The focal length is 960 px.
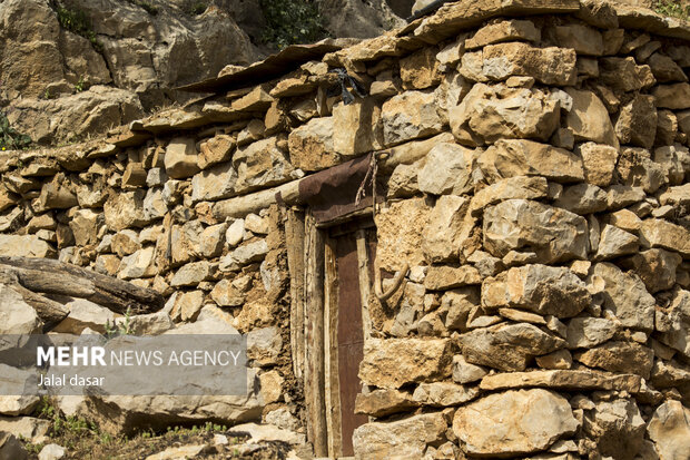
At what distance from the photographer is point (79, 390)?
688 centimetres

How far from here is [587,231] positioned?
18.6ft

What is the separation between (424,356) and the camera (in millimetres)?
5789

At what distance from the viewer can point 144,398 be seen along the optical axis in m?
6.57

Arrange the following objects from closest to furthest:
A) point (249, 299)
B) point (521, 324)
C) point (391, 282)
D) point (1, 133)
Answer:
point (521, 324)
point (391, 282)
point (249, 299)
point (1, 133)

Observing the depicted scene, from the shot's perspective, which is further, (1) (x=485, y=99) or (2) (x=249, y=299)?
(2) (x=249, y=299)

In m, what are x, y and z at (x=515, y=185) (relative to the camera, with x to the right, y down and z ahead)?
(0.99, -0.26, 5.52)

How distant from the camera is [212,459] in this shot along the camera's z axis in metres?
6.04

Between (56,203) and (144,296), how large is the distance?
193cm

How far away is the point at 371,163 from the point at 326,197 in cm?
64

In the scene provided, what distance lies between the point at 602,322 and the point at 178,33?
25.4 feet

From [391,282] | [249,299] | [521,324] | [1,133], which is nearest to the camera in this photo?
[521,324]

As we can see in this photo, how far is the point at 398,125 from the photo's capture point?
21.2 feet

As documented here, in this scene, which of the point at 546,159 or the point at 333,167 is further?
the point at 333,167

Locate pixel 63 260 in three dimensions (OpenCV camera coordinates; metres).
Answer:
(-2.78, 0.30, 9.46)

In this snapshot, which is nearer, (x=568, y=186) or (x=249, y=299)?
(x=568, y=186)

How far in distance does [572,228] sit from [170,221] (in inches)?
163

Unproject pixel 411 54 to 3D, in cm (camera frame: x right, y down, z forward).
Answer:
(44, -118, 641)

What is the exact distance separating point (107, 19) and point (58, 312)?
16.5ft

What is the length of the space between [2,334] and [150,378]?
1.20 m

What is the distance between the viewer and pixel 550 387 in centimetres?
524

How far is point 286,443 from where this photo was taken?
21.9ft

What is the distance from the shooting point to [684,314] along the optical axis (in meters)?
5.97
